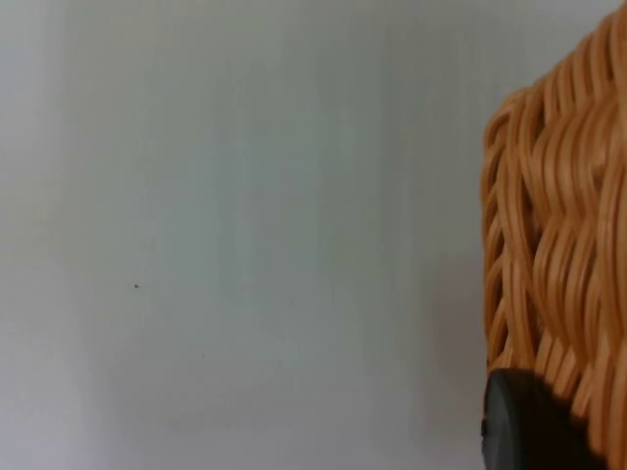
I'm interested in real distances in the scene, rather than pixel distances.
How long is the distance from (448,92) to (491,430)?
187mm

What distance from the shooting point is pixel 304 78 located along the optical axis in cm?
24.0

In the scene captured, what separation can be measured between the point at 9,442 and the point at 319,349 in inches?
4.63

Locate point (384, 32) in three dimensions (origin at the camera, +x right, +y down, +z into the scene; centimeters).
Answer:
(2.8, -8.9, 25.4)

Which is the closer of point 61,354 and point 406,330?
point 61,354

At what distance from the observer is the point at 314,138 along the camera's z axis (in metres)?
0.244

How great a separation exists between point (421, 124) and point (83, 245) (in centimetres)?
14.8

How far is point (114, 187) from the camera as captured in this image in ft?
0.695

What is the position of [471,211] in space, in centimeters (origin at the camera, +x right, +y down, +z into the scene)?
(7.2, -1.6, 28.1)

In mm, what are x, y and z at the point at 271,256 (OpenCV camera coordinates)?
(-18, 4, 240)

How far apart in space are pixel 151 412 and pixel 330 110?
137 mm

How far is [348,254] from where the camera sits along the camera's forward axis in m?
0.255

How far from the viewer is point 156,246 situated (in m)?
0.220

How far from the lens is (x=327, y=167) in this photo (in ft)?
0.811

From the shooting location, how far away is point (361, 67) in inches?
9.85

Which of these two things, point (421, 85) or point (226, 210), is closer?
point (226, 210)

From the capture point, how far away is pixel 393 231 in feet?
0.864

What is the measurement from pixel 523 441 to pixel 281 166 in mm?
154

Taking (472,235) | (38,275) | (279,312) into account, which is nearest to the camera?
(38,275)

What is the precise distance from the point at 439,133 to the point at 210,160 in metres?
0.106

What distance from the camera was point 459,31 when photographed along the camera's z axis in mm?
270

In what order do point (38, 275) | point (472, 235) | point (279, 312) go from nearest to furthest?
point (38, 275) < point (279, 312) < point (472, 235)
